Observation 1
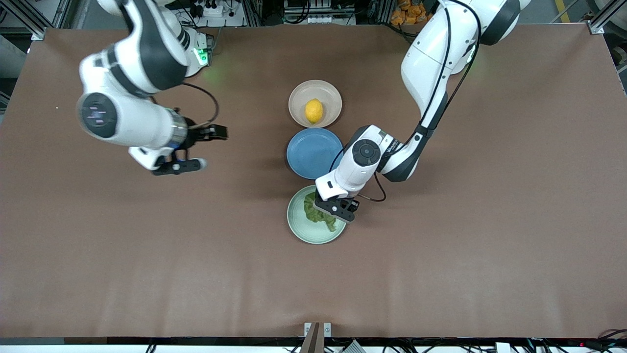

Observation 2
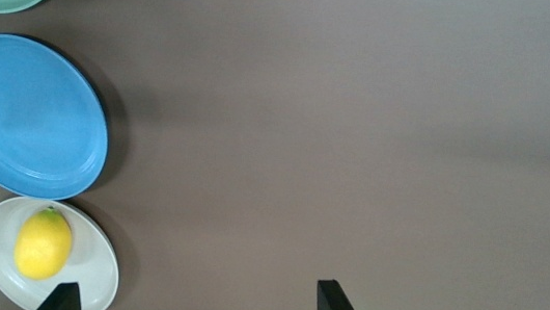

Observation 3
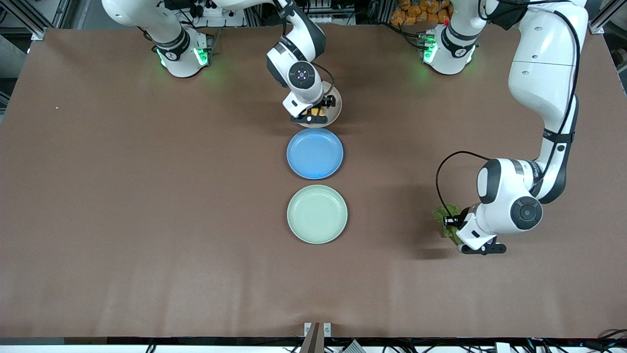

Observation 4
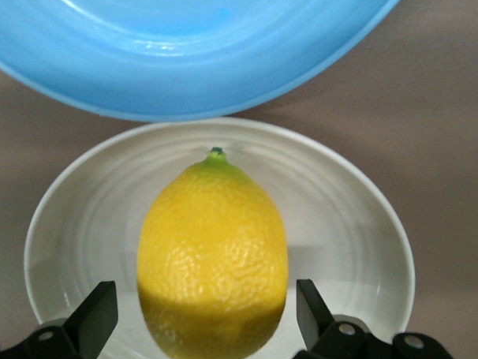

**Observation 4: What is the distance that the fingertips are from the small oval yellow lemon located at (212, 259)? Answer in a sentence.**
The small oval yellow lemon located at (212, 259) sits 61 mm from the gripper's fingertips.

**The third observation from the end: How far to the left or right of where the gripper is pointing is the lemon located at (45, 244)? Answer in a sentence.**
In the left-right direction, the lemon located at (45, 244) is displaced from the claw by 205 mm to the left.

